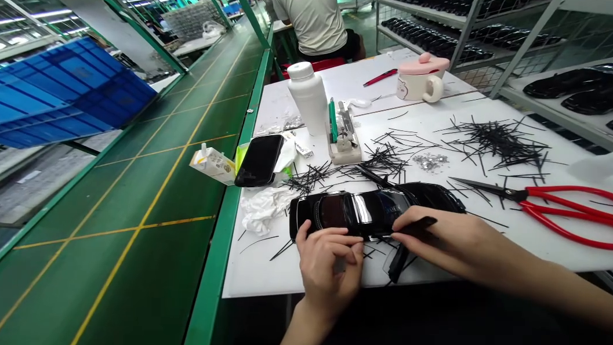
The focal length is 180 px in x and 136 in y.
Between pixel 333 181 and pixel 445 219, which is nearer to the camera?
pixel 445 219

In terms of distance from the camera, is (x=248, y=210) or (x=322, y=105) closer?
(x=248, y=210)

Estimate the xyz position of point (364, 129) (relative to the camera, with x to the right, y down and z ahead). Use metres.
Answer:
(0.135, -0.131, 0.419)

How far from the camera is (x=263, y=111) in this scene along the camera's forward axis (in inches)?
25.20

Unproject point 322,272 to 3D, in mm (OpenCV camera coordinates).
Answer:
(16, 131, 182)

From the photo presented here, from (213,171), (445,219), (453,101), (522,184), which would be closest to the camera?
(445,219)

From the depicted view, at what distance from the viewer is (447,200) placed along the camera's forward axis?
0.789 ft

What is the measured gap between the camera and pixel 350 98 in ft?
1.738

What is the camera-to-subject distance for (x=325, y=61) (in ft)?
4.970

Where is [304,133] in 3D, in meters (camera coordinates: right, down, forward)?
(-0.005, -0.134, 0.482)

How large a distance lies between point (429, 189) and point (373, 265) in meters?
0.158

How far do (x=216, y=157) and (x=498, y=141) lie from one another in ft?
1.724

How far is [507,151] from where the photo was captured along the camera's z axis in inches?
11.49

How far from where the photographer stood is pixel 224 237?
353mm

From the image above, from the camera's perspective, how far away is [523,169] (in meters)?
0.265

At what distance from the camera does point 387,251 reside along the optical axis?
0.809ft

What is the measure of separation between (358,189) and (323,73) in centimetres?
64.5

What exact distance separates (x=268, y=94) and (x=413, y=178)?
680mm

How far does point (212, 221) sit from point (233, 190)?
92 mm

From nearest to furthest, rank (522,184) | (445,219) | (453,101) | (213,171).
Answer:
(445,219) → (522,184) → (213,171) → (453,101)

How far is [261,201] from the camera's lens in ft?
1.090

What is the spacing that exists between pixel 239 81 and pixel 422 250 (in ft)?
3.688

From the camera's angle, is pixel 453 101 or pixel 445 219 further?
pixel 453 101
